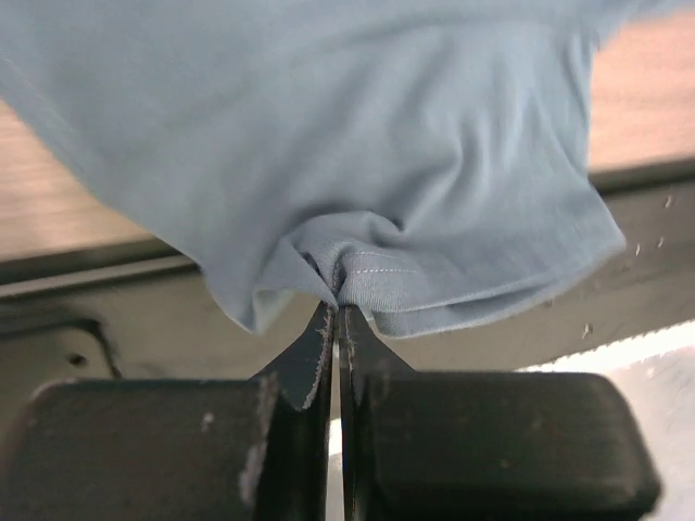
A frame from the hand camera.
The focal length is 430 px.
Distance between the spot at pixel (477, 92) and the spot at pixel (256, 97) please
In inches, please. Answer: 3.9 inches.
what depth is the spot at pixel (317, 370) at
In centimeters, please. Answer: 8.9 centimeters.
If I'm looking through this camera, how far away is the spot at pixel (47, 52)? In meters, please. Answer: 0.140 meters.
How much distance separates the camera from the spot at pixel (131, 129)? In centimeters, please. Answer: 15.6 centimeters.
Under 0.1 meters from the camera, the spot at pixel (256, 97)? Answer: No.
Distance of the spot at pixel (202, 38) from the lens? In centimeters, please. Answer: 15.1 centimeters.
